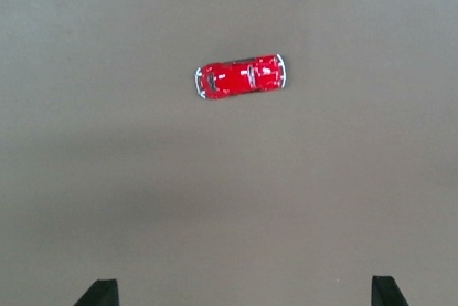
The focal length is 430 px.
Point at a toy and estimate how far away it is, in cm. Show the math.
Location: (240, 76)
Endpoints: (196, 84), (285, 70)
Apparent span = sqrt((285 - 196)**2 + (84 - 70)**2) = 90 px
Real span ~ 11.8 cm
Distance = focal length * real span / apparent span = 430 * 11.8 / 90 = 56.4 cm
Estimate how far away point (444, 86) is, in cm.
57.1
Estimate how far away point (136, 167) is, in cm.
59.3
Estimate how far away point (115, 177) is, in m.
0.596
